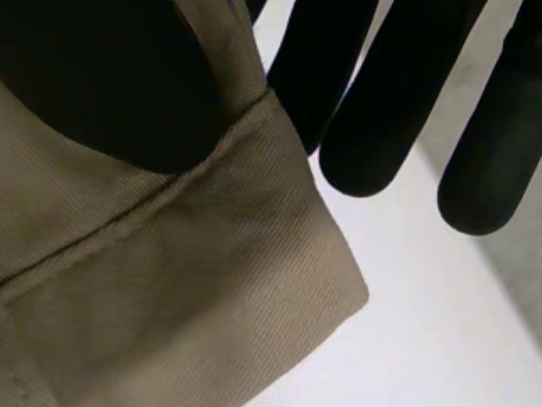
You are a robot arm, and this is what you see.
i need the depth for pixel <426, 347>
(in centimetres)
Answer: ~43.5 cm
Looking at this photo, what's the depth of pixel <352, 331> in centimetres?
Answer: ~37.5 cm
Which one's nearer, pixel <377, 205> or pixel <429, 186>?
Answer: Pixel <377, 205>
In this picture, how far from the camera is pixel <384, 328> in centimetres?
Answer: ~40.5 cm
